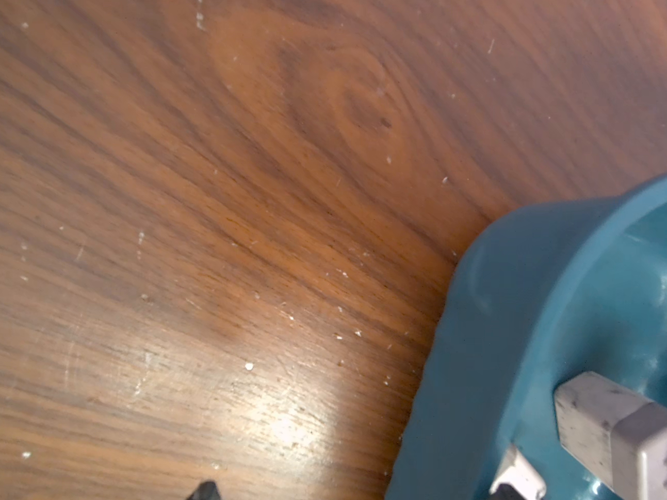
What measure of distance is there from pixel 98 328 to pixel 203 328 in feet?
0.110

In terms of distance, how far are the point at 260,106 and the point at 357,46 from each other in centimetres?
3.8

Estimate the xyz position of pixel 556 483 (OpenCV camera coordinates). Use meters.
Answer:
(0.126, 0.123, 0.180)

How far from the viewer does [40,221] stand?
4.41 inches

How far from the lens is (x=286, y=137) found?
0.401ft

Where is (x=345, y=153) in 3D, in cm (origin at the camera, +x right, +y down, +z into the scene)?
(0.5, -3.2, 12.7)

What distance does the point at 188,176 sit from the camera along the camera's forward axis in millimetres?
118

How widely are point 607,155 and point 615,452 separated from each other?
0.121 metres

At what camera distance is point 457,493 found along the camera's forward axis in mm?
94

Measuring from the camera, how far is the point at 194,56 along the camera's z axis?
11.2 centimetres

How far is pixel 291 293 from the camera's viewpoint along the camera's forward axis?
13.2 centimetres

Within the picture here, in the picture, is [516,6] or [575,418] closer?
[516,6]

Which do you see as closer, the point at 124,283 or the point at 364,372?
the point at 124,283

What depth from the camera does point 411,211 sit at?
13.6 centimetres

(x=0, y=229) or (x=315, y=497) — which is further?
(x=315, y=497)

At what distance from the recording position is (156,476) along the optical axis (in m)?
0.135

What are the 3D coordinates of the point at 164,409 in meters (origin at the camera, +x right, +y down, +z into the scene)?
(-0.064, 0.057, 0.131)

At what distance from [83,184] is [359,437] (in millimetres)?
138

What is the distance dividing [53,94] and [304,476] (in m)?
0.158

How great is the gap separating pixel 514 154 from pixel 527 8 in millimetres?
48

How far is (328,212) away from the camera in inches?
5.11
